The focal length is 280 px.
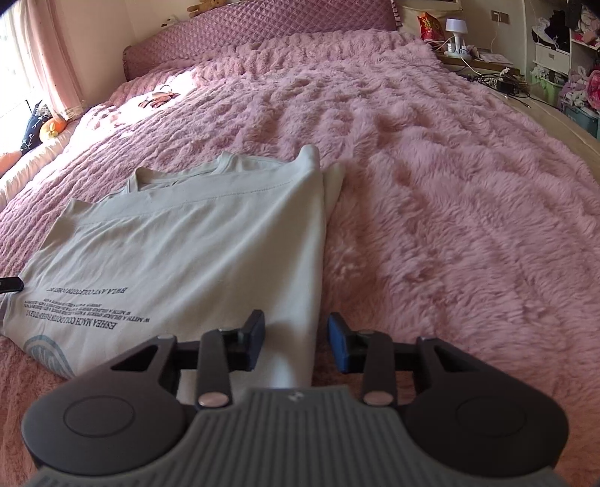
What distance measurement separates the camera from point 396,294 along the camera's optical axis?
0.565ft

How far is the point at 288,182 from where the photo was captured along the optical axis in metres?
0.275

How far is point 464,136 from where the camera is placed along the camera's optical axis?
31.1cm

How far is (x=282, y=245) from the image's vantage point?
0.202 m

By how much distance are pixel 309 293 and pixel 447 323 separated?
0.086 metres

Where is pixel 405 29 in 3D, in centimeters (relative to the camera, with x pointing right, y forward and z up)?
(67.6, 122.5, 138.1)

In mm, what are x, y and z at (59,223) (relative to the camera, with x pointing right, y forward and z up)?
(-423, 365, 51)

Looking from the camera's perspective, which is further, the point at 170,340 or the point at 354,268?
the point at 354,268

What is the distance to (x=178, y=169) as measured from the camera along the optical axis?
0.405 m

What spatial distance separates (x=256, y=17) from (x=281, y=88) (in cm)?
125.5

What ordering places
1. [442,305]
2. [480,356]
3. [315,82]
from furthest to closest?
1. [315,82]
2. [442,305]
3. [480,356]

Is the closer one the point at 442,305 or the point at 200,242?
the point at 442,305

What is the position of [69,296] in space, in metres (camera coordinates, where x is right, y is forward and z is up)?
(-0.254, 0.235, -0.050)

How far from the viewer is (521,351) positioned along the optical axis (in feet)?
0.369

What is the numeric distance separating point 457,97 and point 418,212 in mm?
488

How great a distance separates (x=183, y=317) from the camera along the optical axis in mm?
153

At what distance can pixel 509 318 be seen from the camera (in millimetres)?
129

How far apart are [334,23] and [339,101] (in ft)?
4.347

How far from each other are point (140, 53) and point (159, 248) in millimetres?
2256

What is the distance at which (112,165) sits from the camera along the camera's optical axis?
57.1 centimetres

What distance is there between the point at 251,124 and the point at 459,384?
19.09 inches

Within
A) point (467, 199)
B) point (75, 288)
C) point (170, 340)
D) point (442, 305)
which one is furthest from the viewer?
point (75, 288)

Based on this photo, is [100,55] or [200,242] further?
[100,55]
